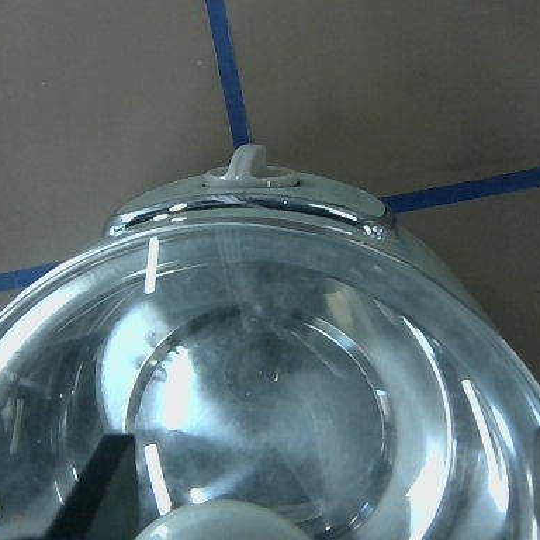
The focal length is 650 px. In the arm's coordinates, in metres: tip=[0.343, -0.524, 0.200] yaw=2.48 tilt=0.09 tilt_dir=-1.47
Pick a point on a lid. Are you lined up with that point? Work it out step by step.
Lid: at (288, 371)
Where the gripper would land: (329, 323)
Gap right in the picture ≈ -0.019 m
Gap up in the picture ≈ -0.025 m
Picture right, in the arm's axes = (cos(yaw), sin(yaw)) = (cos(2.48), sin(2.48)) = (-0.789, 0.614)
Picture up, in the arm's axes = (-sin(yaw), cos(yaw)) = (-0.614, -0.789)
Move = gap right × picture right + gap up × picture up = -0.019 × (-0.789, 0.614) + (-0.025) × (-0.614, -0.789) = (0.030, 0.008) m
Goal = tip + move = (0.343, -0.524) + (0.030, 0.008) = (0.373, -0.516) m
Distance to move = √(0.030² + 0.008²) = 0.031 m
Lined up (within 0.02 m)? 0.031 ≥ 0.02, so no
